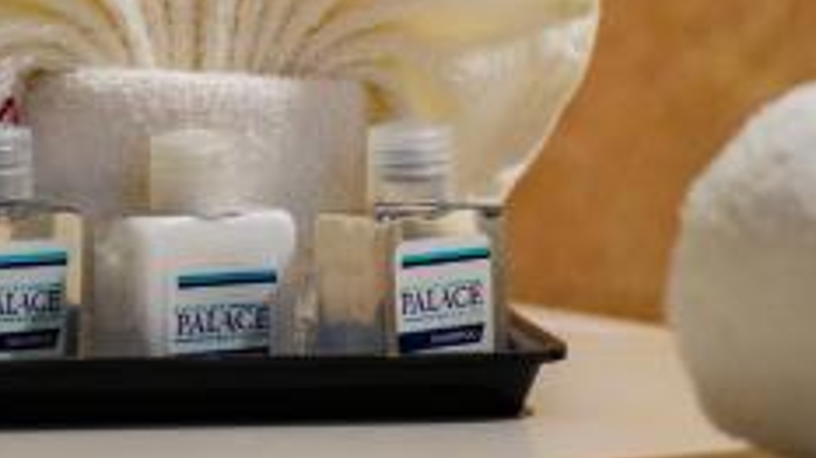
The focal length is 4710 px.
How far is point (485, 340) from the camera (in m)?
1.268
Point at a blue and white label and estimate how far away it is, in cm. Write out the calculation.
Location: (19, 302)
Endpoints: (1, 358), (40, 242)
Apparent size = √((40 - 1)² + (358 - 242)²) = 122 px
Actual size ≈ 3.2 cm
Distance = focal length × actual size / apparent size = 4710 × 3.2 / 122 = 123.5 cm
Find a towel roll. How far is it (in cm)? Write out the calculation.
Location: (232, 103)
Endpoints: (29, 124), (362, 145)
Apparent size = √((362 - 29)² + (145 - 124)²) = 334 px
Actual size ≈ 9.1 cm
Distance = focal length × actual size / apparent size = 4710 × 9.1 / 334 = 128.3 cm
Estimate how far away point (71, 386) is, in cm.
124.2
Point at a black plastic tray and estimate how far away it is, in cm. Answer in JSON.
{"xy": [187, 386], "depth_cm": 124.6}
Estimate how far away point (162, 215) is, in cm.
125.2
